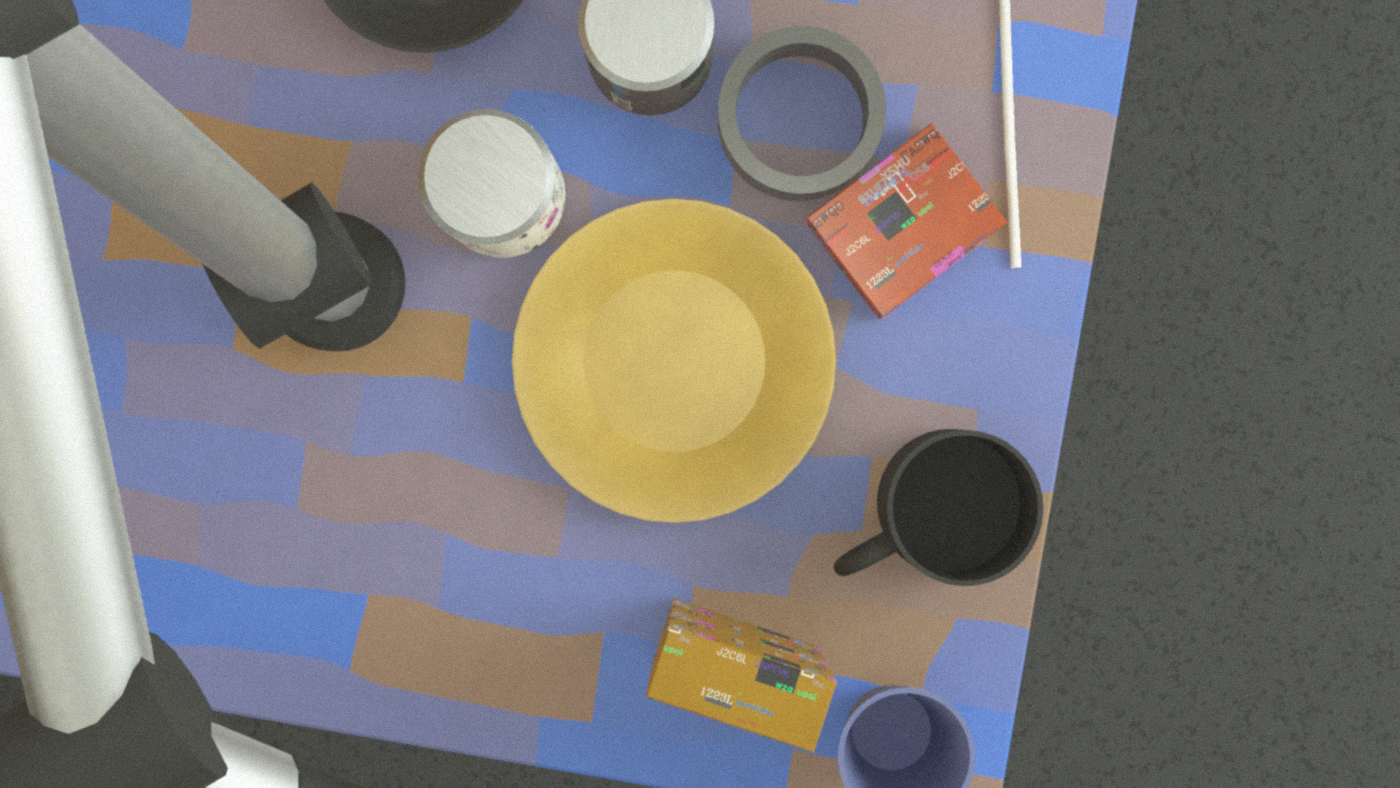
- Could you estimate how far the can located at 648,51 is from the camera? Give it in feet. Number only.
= 4.0
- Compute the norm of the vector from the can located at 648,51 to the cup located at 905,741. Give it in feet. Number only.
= 1.4
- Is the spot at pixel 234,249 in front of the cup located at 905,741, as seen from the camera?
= yes
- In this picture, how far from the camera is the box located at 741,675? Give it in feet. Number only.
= 3.8
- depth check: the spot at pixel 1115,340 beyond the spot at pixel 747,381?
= yes
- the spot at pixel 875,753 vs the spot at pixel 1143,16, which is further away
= spot at pixel 1143,16
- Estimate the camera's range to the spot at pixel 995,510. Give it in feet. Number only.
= 4.3
